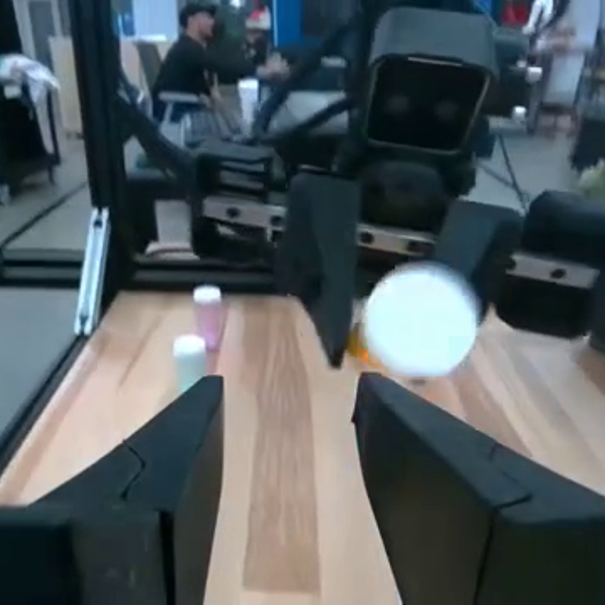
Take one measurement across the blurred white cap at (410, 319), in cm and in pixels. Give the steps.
True size ≈ 2.7 cm
Edges: (362, 319), (479, 319)
Size in pixels = 479 - 362 = 117 px
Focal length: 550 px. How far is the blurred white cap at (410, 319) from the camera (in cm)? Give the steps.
Distance = focal length × true size / size in pixels = 550 × 2.7 / 117 = 12.7 cm
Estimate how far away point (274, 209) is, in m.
0.245
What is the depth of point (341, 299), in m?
0.199
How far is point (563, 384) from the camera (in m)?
0.506
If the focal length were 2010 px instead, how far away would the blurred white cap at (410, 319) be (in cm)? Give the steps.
Distance = focal length × true size / size in pixels = 2010 × 2.7 / 117 = 46.4 cm
